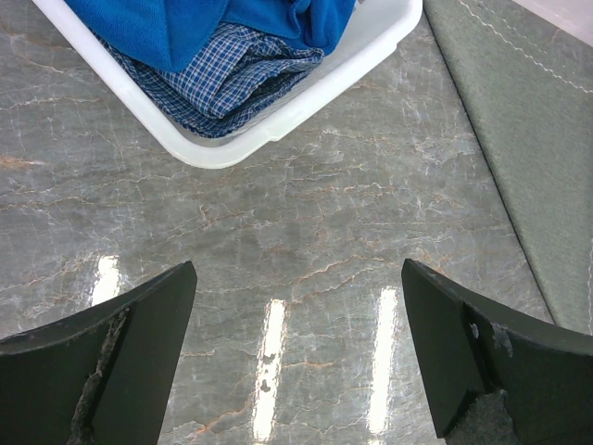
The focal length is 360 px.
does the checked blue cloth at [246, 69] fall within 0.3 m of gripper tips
yes
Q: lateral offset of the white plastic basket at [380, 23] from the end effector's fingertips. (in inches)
Close to 2.9 in to the right.
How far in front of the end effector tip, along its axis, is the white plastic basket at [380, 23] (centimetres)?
Looks like 26.3 cm.
